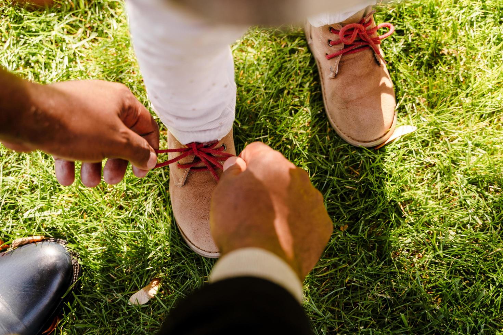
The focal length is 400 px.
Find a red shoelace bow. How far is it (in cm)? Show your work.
Position in the image: (201, 155)
Edges: (156, 151), (232, 156)
Size in the image = sqrt((232 - 156)^2 + (156 - 151)^2) = 76 px
Real size ≈ 6.9 cm
Depth = focal length * real size / size in the image = 400 * 6.9 / 76 = 36.3 cm
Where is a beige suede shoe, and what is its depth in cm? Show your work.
Position in the image: (355, 79)
Edges: (342, 22), (370, 146)
Size in the image = sqrt((370 - 342)^2 + (146 - 22)^2) = 127 px
Real size ≈ 13.0 cm
Depth = focal length * real size / size in the image = 400 * 13.0 / 127 = 40.9 cm
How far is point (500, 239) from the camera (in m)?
0.41
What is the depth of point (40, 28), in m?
0.46
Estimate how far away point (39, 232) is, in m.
0.43
